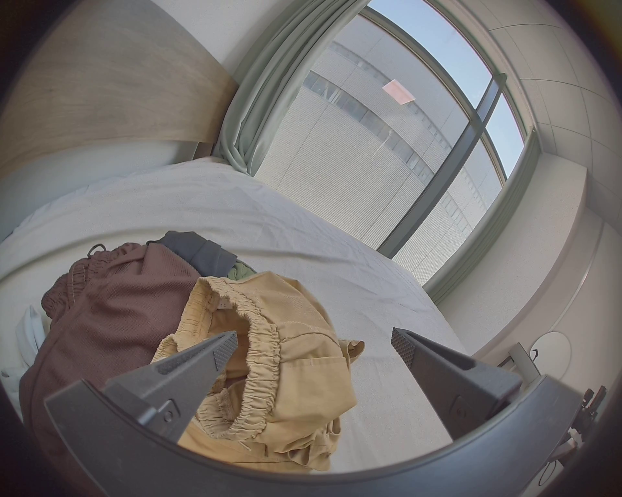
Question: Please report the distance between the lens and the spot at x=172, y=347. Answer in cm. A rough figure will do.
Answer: 12 centimetres

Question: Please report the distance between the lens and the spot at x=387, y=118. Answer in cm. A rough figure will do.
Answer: 99 centimetres

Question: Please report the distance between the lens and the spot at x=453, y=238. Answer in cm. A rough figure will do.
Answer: 146 centimetres

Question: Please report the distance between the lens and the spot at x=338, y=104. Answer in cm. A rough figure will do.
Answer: 93 centimetres

